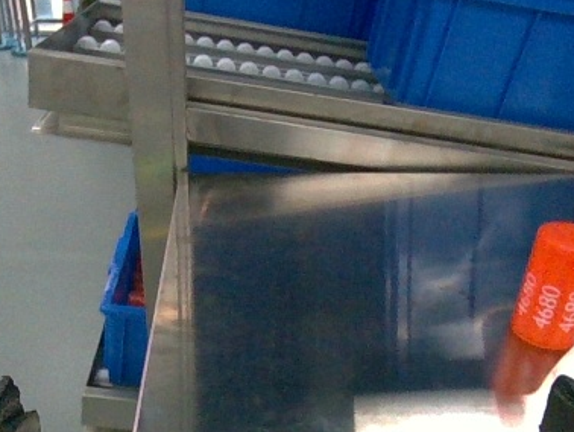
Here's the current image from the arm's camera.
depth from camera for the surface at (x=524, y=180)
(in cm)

About 78 cm.

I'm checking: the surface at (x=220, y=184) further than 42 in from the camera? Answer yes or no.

No.

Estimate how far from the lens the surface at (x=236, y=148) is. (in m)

About 0.76 m.

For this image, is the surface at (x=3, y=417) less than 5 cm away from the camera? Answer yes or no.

No.

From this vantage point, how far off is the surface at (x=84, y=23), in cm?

About 102 cm.

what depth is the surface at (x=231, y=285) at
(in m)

About 0.52 m.

